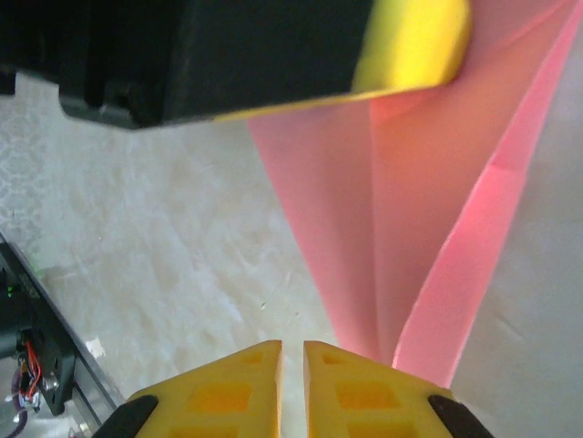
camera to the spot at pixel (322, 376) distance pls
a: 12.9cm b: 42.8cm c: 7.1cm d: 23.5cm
c
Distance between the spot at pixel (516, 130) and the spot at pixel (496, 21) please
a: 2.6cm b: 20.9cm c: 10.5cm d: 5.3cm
a
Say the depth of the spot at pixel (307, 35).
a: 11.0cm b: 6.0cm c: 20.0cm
b
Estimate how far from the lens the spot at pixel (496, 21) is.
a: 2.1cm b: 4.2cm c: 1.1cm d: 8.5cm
d
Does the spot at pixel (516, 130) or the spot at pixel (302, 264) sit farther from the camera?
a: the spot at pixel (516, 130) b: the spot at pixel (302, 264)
b
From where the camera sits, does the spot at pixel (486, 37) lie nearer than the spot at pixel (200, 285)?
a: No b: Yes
b
